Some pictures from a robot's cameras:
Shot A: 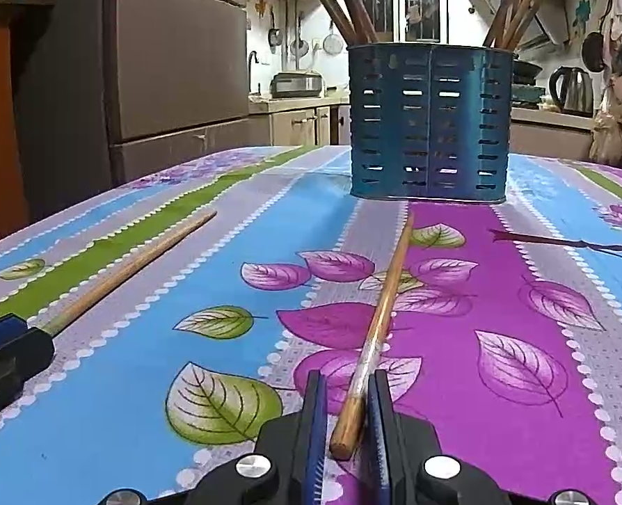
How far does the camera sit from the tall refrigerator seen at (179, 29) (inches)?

33.5

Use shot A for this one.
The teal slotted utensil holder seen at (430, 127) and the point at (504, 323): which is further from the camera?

teal slotted utensil holder seen at (430, 127)

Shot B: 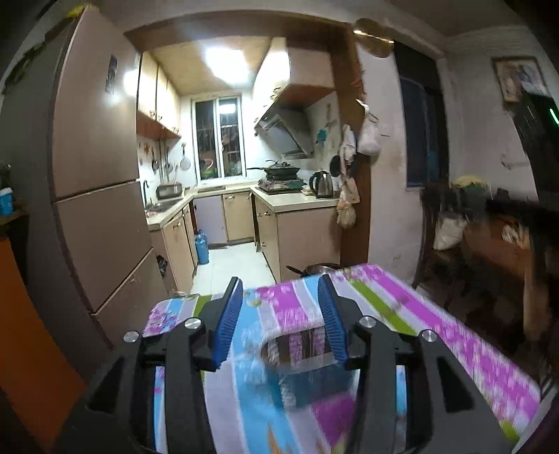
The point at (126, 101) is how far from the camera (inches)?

24.2

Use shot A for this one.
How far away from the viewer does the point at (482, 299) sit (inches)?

7.4

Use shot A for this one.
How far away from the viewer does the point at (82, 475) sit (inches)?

3.9

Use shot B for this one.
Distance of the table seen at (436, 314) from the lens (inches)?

16.2

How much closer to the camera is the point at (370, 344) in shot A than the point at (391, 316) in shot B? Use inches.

11.6

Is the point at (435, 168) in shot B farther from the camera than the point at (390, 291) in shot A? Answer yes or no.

Yes

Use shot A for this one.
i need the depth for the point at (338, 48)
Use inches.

123.3

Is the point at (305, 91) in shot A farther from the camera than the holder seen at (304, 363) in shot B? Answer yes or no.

Yes

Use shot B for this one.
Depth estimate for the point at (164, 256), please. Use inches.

52.8

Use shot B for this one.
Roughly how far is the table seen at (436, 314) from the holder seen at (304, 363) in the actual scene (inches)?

16.4

